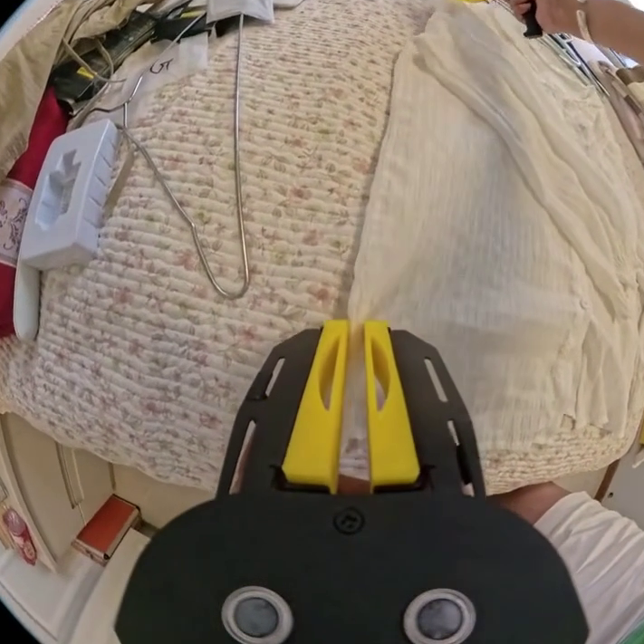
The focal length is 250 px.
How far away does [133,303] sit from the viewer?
178mm

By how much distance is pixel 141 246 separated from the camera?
0.177 m

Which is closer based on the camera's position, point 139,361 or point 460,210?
point 139,361

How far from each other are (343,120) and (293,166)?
0.067 m

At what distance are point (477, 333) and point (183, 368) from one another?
10.05 inches

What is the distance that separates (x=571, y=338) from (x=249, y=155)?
411mm

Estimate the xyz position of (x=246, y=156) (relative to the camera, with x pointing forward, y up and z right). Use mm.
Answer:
(188, 139, -68)

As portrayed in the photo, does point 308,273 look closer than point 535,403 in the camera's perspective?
Yes

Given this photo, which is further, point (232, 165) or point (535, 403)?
point (535, 403)

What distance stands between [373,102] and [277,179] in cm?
13.4

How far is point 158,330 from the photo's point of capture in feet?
0.597

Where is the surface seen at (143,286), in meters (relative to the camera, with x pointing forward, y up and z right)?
(0.179, 0.027, -0.144)

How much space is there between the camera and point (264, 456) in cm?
6.6

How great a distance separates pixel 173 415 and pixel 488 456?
315mm

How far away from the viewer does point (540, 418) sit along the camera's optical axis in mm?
220

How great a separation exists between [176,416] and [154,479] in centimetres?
9.6

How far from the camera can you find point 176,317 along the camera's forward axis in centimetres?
18.5

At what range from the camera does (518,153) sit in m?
0.200

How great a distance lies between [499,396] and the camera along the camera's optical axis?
21.2 cm

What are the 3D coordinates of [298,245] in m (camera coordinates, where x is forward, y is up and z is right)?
(0.191, 0.058, -0.019)

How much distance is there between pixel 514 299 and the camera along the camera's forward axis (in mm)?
210
